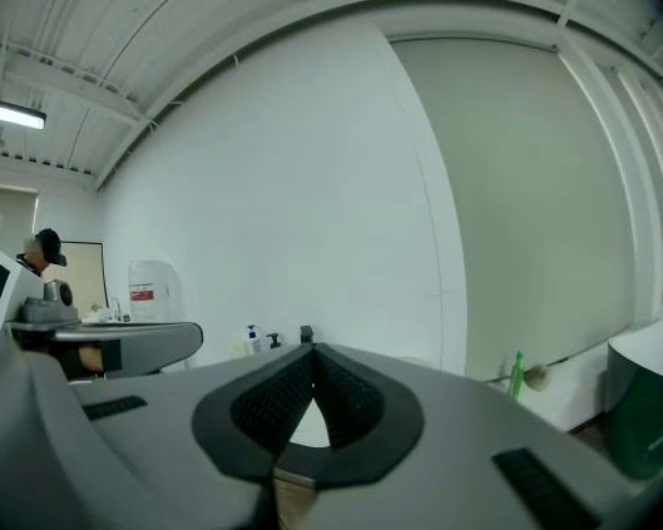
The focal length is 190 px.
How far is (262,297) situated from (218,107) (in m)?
1.306

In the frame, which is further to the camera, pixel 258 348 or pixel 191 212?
pixel 191 212

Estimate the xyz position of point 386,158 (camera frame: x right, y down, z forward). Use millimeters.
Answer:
(223, -408, 660)

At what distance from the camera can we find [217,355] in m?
0.926

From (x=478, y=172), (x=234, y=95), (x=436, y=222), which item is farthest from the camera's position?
(x=234, y=95)

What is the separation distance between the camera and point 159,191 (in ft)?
3.517

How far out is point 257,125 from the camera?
2.643ft

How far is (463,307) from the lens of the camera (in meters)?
0.616

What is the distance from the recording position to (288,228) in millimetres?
776

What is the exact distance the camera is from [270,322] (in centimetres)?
81.9

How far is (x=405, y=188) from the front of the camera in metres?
0.650

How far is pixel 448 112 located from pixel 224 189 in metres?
1.240

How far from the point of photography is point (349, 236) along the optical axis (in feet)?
2.334

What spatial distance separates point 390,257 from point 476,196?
20.15 inches

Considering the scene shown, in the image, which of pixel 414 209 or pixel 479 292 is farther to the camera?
pixel 479 292

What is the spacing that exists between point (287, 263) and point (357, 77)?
96.1 centimetres

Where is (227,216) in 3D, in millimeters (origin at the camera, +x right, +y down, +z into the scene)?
(-539, -249, 867)
